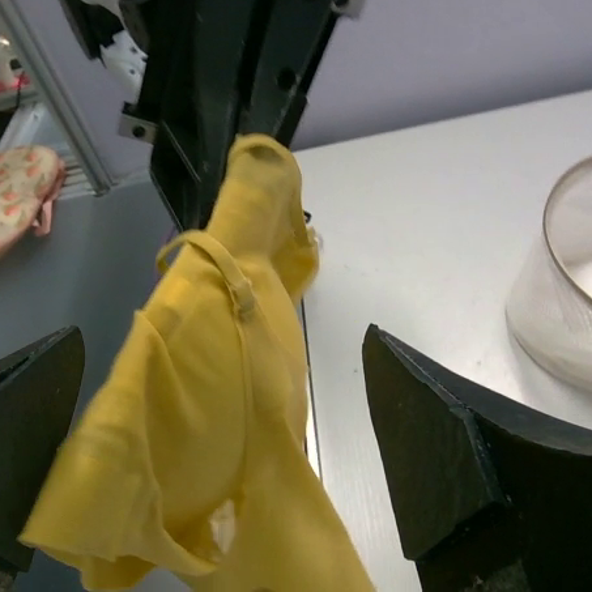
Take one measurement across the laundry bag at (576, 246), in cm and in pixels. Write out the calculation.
Physical span ≈ 19.4 cm
Edge pixels: (576, 164), (576, 387)
Span in the image = 387 - 164 = 223 px
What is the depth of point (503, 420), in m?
0.082
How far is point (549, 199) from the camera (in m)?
0.420
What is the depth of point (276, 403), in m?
0.160
